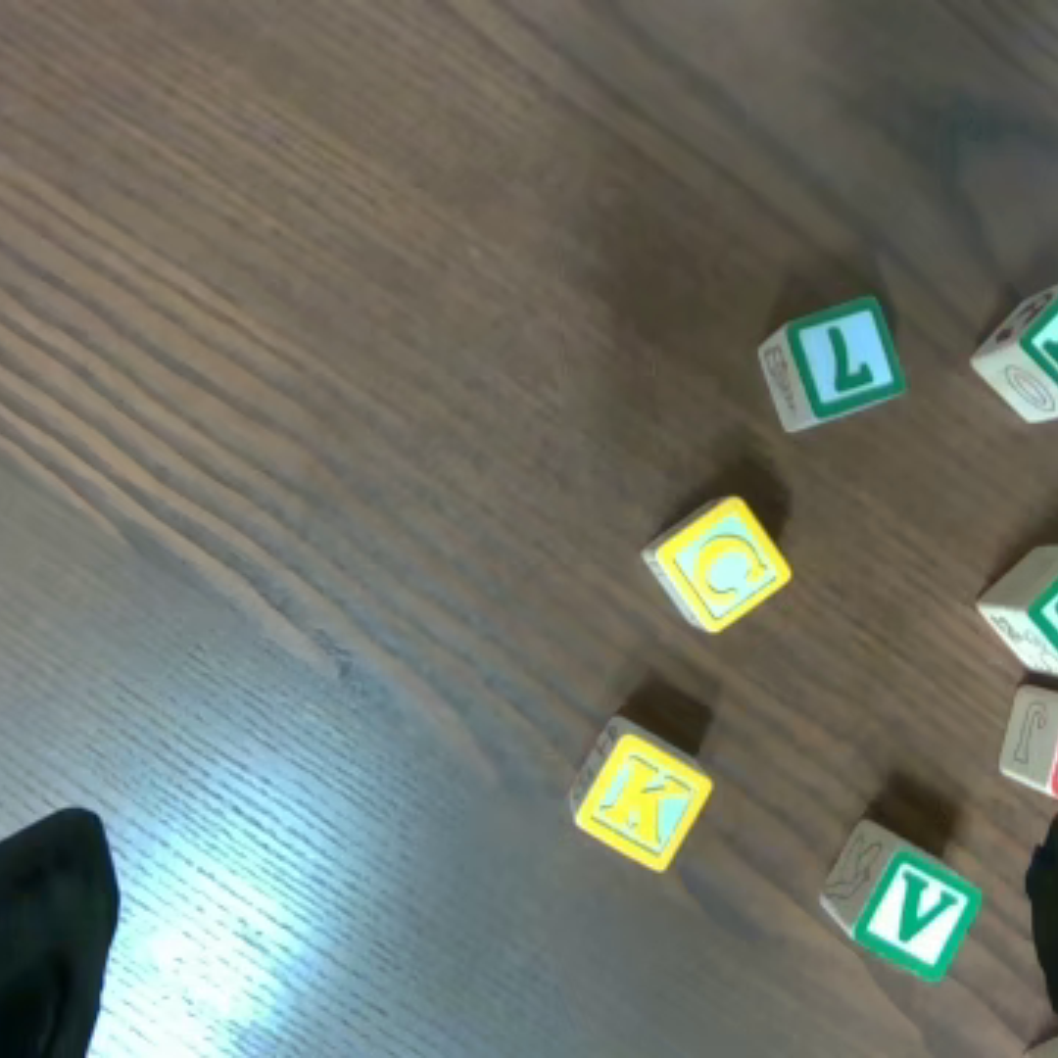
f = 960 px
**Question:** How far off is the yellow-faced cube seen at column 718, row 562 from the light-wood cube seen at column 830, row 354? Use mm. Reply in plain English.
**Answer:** Between the light-wood cube seen at column 830, row 354 and the yellow-faced cube seen at column 718, row 562, the distance is 70 mm.

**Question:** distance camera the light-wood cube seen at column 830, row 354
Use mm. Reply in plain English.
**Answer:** In camera coordinates, the light-wood cube seen at column 830, row 354 has a depth of 279 mm.

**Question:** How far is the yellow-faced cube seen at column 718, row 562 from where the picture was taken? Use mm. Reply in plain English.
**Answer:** From the viewpoint of this photo, the yellow-faced cube seen at column 718, row 562 is 275 mm away.

